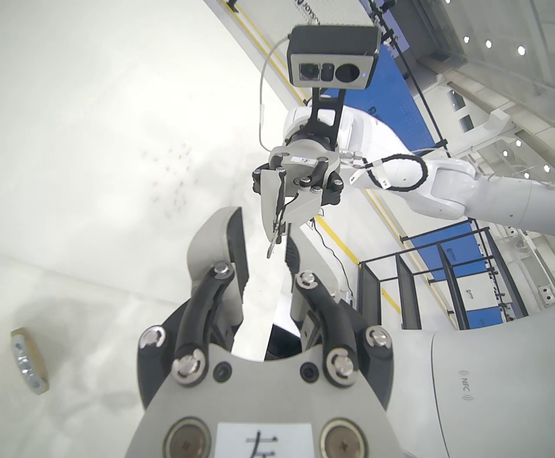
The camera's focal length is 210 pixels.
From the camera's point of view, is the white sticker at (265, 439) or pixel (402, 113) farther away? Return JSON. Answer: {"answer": "pixel (402, 113)"}
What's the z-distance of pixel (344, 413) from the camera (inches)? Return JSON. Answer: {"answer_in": 2.0}
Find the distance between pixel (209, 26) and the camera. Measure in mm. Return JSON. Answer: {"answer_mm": 454}
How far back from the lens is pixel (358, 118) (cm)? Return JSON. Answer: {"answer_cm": 30.8}
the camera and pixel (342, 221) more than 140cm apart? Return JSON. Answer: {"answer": true}
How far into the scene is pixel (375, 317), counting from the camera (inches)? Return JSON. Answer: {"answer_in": 76.4}
